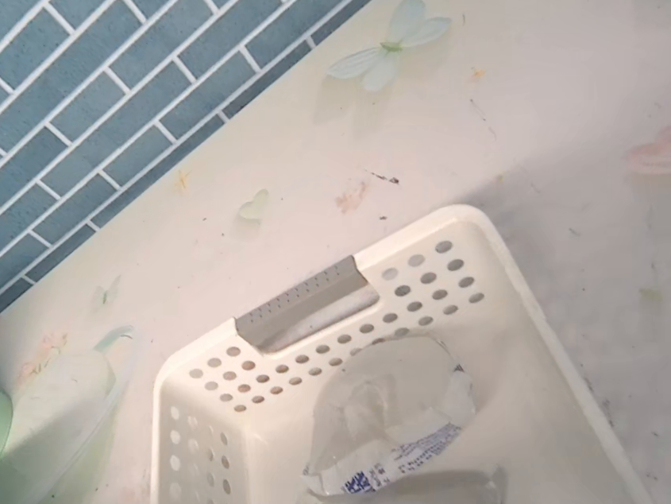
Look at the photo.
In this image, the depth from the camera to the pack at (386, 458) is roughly 12 in.
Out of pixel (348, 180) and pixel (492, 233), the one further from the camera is pixel (348, 180).
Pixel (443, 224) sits 11 in from the camera.
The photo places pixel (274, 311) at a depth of 13 in.
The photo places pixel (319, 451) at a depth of 12 in.
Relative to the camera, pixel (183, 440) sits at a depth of 12 in.
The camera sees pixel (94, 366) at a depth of 19 in.
